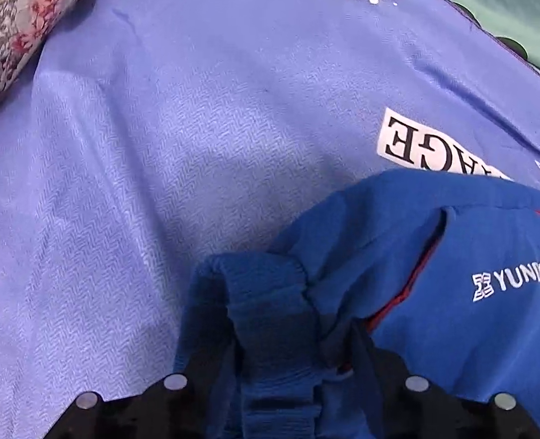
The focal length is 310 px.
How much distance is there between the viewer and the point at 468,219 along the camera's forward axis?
138 mm

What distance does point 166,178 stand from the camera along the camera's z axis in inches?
5.82

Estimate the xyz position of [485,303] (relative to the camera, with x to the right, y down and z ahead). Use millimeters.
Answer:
(110, 41, 124)

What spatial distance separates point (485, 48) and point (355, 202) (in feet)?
0.981

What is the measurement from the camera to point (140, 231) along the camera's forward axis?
136mm

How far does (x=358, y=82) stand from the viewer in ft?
0.592

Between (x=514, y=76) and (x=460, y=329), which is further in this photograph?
(x=514, y=76)

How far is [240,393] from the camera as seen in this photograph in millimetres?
101

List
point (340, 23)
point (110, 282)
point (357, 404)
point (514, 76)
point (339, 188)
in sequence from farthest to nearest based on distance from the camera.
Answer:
point (514, 76), point (340, 23), point (339, 188), point (110, 282), point (357, 404)

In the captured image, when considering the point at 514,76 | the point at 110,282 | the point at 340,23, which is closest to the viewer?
the point at 110,282

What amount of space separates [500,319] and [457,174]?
0.275 feet

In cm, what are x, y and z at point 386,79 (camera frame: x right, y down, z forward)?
(7.8, -9.9, 18.6)

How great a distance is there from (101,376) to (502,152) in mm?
316

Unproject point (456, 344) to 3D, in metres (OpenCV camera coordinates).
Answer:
(0.089, 0.059, 0.117)

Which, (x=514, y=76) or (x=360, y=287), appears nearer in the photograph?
(x=360, y=287)

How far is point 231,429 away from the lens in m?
0.100

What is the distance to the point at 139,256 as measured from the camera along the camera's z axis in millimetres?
133

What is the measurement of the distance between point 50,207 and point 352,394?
0.562 ft

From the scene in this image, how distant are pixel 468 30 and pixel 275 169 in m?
0.303

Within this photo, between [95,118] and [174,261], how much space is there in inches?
3.75

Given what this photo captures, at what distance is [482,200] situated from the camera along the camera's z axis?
0.475 ft

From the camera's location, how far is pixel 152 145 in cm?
15.2
